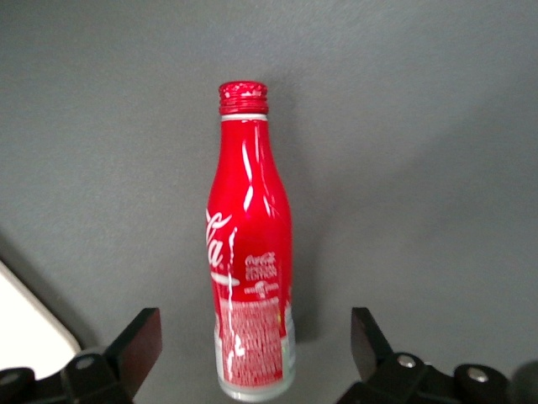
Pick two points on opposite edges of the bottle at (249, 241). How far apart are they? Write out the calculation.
True size ≈ 4.9 cm
Edges: (206, 243), (291, 240)
Size in the image = √((291 - 206)² + (243 - 240)²) = 85 px
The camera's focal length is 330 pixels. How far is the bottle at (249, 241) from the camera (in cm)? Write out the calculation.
Distance from the camera = focal length · true size / size in the image = 330 · 4.9 / 85 = 19.0 cm
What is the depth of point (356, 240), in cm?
22.5
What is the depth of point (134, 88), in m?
0.21
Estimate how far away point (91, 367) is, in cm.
9.7
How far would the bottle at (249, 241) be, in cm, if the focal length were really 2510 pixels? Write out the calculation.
Distance from the camera = focal length · true size / size in the image = 2510 · 4.9 / 85 = 144.7 cm
